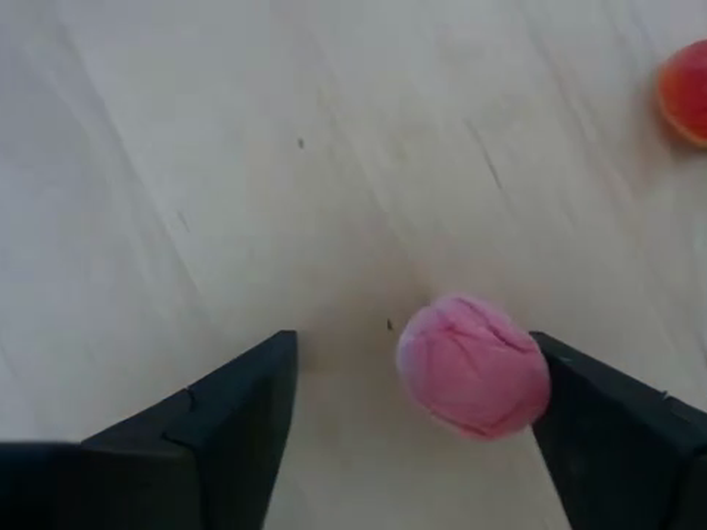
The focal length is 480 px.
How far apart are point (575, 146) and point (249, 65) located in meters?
0.081

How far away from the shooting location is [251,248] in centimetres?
11.4

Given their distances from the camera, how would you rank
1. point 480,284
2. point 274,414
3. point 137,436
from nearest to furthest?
1. point 137,436
2. point 274,414
3. point 480,284

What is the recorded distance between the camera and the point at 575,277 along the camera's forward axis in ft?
0.368

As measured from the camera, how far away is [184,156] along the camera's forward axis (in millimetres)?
116

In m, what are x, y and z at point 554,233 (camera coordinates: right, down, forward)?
(0.048, -0.008, 0.113)

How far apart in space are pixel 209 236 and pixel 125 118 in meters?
0.035

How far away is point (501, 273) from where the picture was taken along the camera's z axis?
0.113m

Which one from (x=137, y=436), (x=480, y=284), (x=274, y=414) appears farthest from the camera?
(x=480, y=284)

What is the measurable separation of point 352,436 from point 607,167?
0.292 ft

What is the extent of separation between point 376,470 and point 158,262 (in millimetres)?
71

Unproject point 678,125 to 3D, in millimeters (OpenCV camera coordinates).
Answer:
(76, -33, 109)

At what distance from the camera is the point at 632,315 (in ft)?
0.365

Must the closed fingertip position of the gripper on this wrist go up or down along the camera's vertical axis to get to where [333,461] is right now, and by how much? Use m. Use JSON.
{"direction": "down", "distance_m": 0.026}

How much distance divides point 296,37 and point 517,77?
0.055 metres

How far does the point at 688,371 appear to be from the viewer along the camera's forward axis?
0.362 ft

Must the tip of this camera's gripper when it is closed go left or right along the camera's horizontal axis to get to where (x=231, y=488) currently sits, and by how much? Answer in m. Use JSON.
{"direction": "left", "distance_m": 0.031}

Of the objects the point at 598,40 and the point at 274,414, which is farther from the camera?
the point at 598,40

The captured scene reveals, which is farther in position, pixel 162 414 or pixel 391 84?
pixel 391 84

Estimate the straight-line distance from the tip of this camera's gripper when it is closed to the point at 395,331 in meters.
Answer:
0.007

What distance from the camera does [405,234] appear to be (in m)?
0.114

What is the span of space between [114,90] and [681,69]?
0.441 ft

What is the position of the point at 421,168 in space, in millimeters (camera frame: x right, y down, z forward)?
(17, -23, 114)

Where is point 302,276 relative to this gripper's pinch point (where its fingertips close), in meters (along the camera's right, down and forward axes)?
(-0.026, -0.018, 0.005)

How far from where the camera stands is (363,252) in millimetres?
114

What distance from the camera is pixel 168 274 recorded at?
0.376ft
